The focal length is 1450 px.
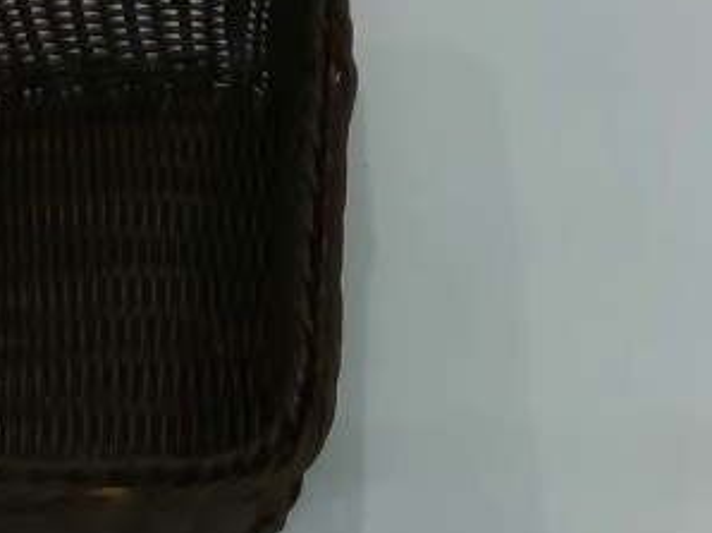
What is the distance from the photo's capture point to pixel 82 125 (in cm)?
67.0

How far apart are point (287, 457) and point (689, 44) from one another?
1.145 ft

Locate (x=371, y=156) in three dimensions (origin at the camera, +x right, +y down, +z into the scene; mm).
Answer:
(7, -49, 649)

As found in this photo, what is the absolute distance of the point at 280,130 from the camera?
0.655m

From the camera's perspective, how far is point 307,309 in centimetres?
48.1

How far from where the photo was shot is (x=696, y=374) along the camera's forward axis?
578mm

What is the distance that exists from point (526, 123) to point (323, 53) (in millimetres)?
126

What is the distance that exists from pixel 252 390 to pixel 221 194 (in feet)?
0.351

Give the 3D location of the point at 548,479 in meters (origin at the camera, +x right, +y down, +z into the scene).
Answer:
(0.073, 0.081, 0.548)

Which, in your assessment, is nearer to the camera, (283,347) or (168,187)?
(283,347)

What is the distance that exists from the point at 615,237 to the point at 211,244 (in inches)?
6.75

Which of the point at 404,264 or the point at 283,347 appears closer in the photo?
the point at 283,347

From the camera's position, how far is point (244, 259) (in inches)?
24.27

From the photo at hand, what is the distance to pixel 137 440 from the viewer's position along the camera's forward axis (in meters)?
0.559

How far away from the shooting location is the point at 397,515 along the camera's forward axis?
0.538 meters

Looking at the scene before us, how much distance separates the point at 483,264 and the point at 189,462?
0.210 meters

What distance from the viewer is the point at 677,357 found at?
583mm

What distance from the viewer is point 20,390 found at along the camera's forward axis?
1.884 ft

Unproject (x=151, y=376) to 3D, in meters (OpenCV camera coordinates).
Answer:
(-0.082, 0.044, 0.578)
